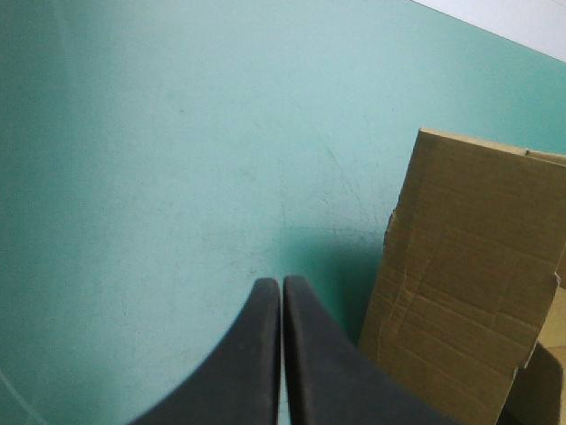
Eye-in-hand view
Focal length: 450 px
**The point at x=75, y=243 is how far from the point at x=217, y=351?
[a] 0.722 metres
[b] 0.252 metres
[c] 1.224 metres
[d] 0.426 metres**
b

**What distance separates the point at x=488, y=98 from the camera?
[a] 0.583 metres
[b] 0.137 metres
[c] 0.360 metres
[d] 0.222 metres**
a

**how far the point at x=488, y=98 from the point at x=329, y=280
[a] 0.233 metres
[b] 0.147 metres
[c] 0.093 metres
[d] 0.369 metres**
d

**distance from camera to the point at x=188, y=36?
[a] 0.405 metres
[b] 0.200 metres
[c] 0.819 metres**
a

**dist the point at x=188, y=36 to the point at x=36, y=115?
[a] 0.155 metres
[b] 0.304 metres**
a

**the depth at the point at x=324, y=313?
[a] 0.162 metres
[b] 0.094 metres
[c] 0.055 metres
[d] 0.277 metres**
b

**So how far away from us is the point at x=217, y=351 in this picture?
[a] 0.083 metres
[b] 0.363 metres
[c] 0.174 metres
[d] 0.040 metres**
a

